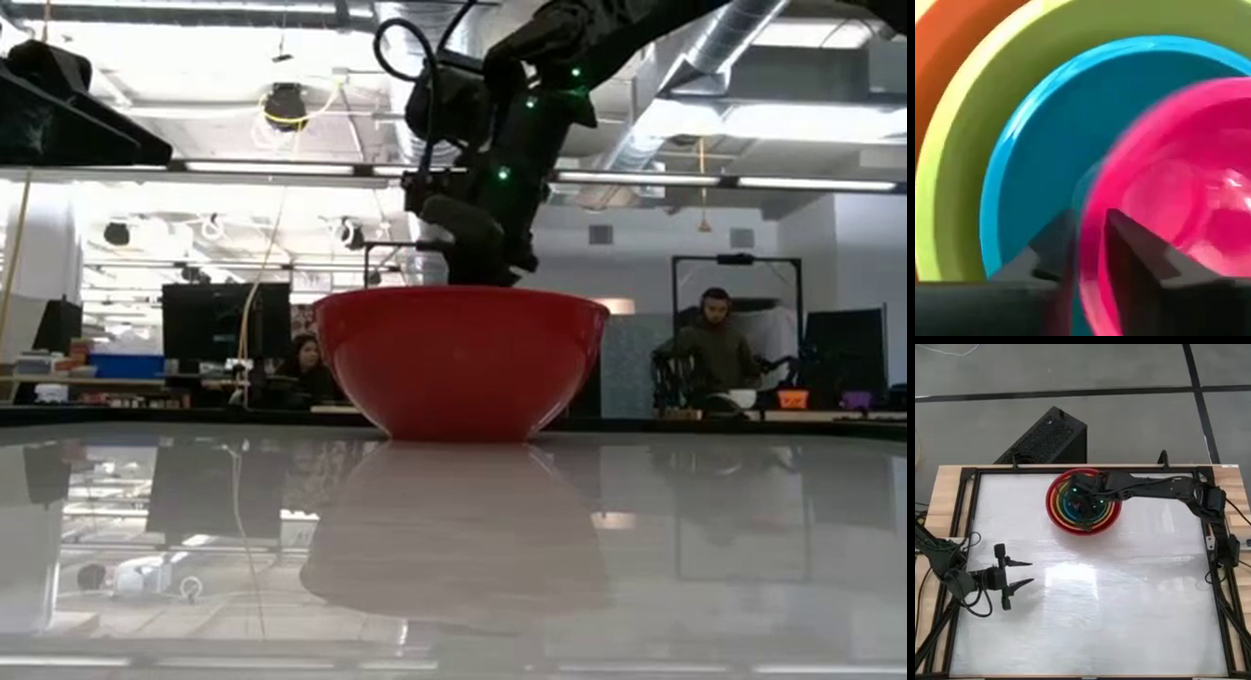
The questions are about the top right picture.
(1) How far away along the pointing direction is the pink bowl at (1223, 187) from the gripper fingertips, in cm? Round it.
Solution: About 2 centimeters.
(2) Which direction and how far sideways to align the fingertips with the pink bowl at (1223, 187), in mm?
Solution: Just about 58 millimeters right.
